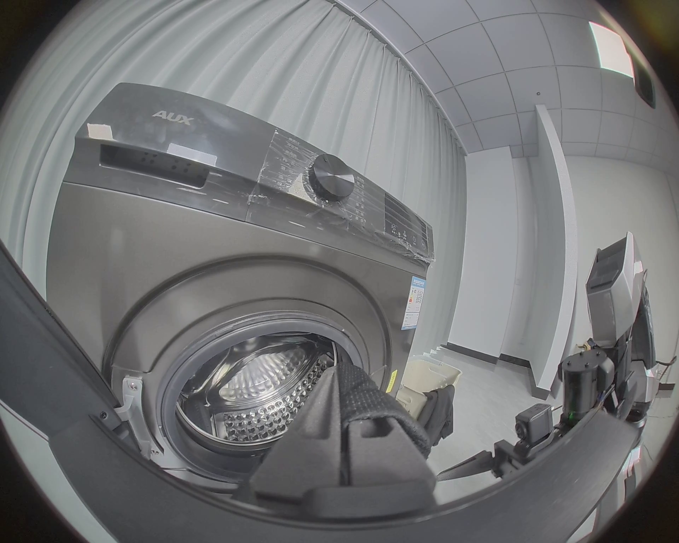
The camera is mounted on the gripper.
The nearer to the camera, of the spot at pixel (413, 193) and the spot at pixel (387, 149), is the spot at pixel (387, 149).
Of the spot at pixel (240, 384) and the spot at pixel (396, 168), the one in front from the camera's view is the spot at pixel (240, 384).
A straight line from the spot at pixel (396, 168) to the spot at pixel (413, 193) would be 252 millimetres long.
Of the spot at pixel (256, 122) and the spot at pixel (475, 293), the camera is closer to the spot at pixel (256, 122).
